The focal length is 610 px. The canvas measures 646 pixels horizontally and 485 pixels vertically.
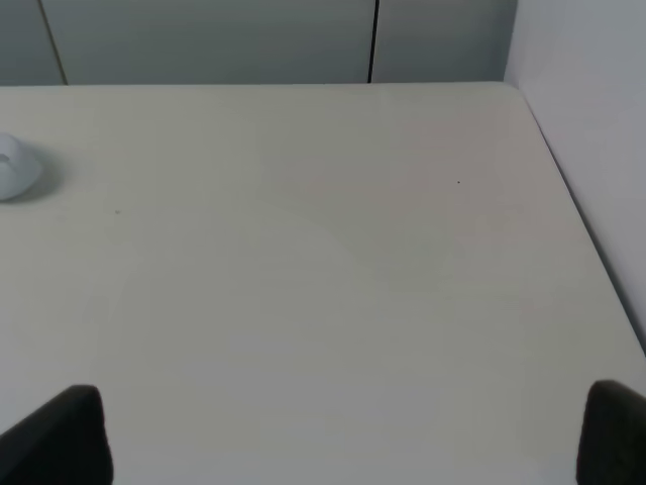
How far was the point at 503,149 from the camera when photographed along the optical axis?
0.634m

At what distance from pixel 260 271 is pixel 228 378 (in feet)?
0.329

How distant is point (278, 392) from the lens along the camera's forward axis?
0.440 m

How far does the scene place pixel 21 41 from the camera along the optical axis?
74.3 cm

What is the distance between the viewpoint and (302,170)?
59.8 centimetres

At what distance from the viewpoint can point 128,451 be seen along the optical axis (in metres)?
0.409

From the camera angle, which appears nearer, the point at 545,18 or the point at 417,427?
the point at 417,427

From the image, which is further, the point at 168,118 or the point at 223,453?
the point at 168,118

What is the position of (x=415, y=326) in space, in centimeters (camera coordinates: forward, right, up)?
(48.2, 7.1, -6.5)

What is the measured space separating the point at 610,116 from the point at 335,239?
0.856 feet

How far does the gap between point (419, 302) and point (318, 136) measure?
0.736 ft

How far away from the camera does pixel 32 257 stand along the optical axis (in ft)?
1.673

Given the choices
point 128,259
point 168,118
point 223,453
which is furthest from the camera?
point 168,118

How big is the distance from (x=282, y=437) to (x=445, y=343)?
144mm

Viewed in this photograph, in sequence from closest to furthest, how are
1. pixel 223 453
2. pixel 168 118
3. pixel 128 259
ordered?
pixel 223 453, pixel 128 259, pixel 168 118

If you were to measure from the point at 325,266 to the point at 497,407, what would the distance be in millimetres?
174

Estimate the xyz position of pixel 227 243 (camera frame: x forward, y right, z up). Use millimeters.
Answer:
(530, -84, 1)

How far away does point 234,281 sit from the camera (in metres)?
0.503

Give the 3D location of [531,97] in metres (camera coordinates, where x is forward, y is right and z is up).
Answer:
(0.698, 0.232, 0.165)

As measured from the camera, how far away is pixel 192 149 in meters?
0.611

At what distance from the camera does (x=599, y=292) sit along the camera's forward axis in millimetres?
513

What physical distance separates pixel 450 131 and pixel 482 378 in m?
0.291

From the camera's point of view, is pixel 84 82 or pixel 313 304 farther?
pixel 84 82
